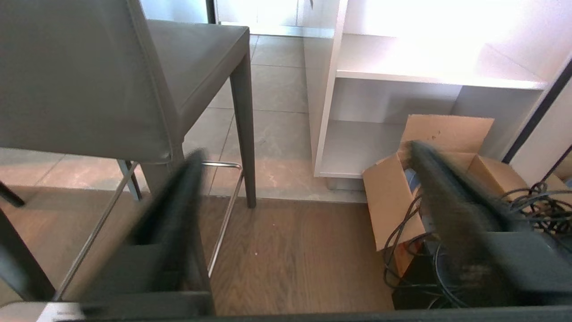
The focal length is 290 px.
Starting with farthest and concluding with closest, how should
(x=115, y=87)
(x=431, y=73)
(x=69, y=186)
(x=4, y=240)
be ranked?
(x=69, y=186)
(x=431, y=73)
(x=4, y=240)
(x=115, y=87)

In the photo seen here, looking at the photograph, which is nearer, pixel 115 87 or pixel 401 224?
pixel 115 87

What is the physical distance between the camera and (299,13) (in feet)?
7.057

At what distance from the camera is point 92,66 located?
235 mm

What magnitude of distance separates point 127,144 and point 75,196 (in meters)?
0.847

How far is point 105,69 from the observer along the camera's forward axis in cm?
23.7

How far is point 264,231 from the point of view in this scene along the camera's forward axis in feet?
2.830

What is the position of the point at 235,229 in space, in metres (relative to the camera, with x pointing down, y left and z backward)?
(0.204, 0.158, -0.862)

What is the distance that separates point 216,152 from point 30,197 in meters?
0.613

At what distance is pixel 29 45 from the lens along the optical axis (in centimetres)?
22.6

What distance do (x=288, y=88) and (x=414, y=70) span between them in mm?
936

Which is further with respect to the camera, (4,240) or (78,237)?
(78,237)

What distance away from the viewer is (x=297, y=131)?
126.1cm

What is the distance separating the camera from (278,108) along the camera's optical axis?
4.634 ft

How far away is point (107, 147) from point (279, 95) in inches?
49.98

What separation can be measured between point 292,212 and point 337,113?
1.449 feet

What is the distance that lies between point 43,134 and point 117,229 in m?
0.655

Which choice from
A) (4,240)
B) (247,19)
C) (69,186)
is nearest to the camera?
(4,240)

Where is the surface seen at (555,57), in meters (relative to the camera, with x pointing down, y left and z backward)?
(-0.246, -0.628, -0.667)

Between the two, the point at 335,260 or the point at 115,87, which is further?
the point at 335,260

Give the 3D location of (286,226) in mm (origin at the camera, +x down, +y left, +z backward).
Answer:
(197, 6, -883)

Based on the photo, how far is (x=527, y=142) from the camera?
75.8cm

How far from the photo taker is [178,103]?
314mm
